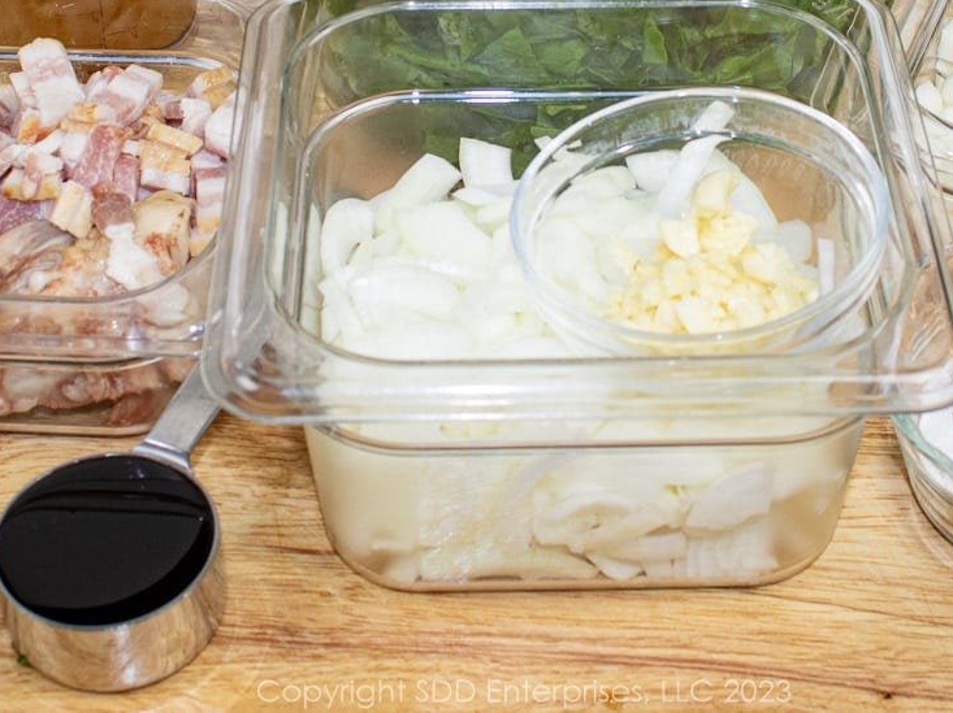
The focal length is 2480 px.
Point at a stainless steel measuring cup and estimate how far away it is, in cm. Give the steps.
Location: (117, 559)
Endpoints: (57, 681), (198, 369)
Span in the image = √((198 − 57)² + (681 − 369)²) = 342 px
Real span ≈ 7.4 cm
Depth = focal length × real span / span in the image = 2480 × 7.4 / 342 = 53.7 cm
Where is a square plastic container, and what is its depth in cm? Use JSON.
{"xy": [477, 339], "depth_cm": 53.9}
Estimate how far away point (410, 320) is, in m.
0.55
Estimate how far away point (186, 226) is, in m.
0.59
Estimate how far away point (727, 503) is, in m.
0.53
